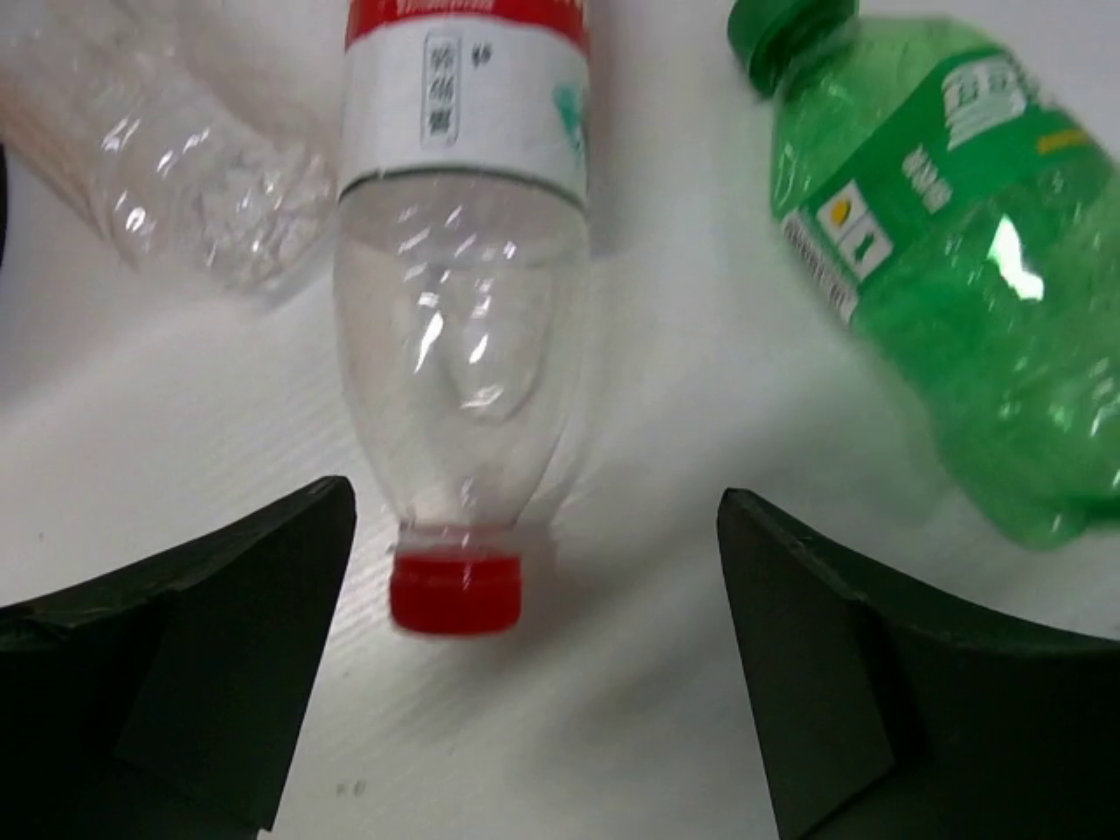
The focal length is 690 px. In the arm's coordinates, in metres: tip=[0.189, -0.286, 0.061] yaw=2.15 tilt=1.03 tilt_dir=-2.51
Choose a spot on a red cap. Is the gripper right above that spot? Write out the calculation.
Red cap: at (445, 594)
Going straight down, the gripper lands at: (551, 508)
Gap right in the picture ~ -0.020 m
Gap up in the picture ~ -0.022 m
Picture right, in the arm's axes = (cos(yaw), sin(yaw)) = (cos(2.15), sin(2.15)) = (-0.547, 0.837)
Picture up, in the arm's axes = (-sin(yaw), cos(yaw)) = (-0.837, -0.547)
Move = gap right * picture right + gap up * picture up = -0.020 * (-0.547, 0.837) + (-0.022) * (-0.837, -0.547) = (0.029, -0.005) m
Target = tip + move = (0.189, -0.286) + (0.029, -0.005) = (0.218, -0.291) m
Length of the move = sqrt(0.029**2 + (-0.005)**2) = 0.029 m
Lined up (within 0.02 m)? 0.029 >= 0.02, so no
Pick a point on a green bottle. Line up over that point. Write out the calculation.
Green bottle: at (947, 202)
Going straight down, the gripper lands at: (551, 508)
Gap right in the picture ~ 0.086 m
Gap up in the picture ~ 0.061 m
Picture right, in the arm's axes = (cos(yaw), sin(yaw)) = (cos(2.15), sin(2.15)) = (-0.547, 0.837)
Picture up, in the arm's axes = (-sin(yaw), cos(yaw)) = (-0.837, -0.547)
Move = gap right * picture right + gap up * picture up = 0.086 * (-0.547, 0.837) + 0.061 * (-0.837, -0.547) = (-0.098, 0.039) m
Target = tip + move = (0.189, -0.286) + (-0.098, 0.039) = (0.091, -0.247) m
Length of the move = sqrt((-0.098)**2 + 0.039**2) = 0.105 m
Lined up before the move (within 0.02 m)? 0.105 >= 0.02, so no
